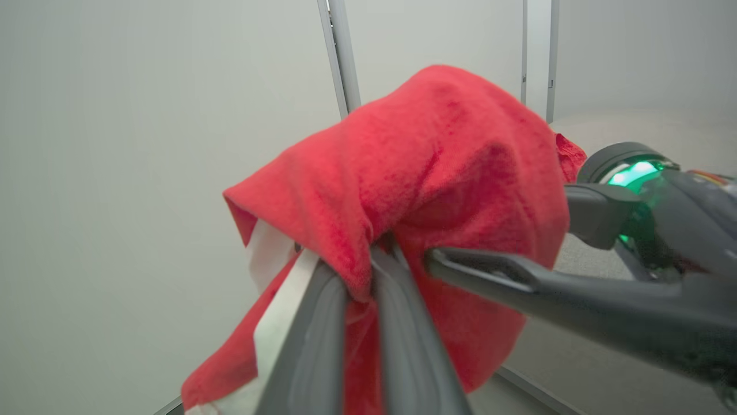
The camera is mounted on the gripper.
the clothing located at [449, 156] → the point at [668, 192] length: 8 centimeters
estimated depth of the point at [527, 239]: 9 centimeters
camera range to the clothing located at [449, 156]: 9 centimeters
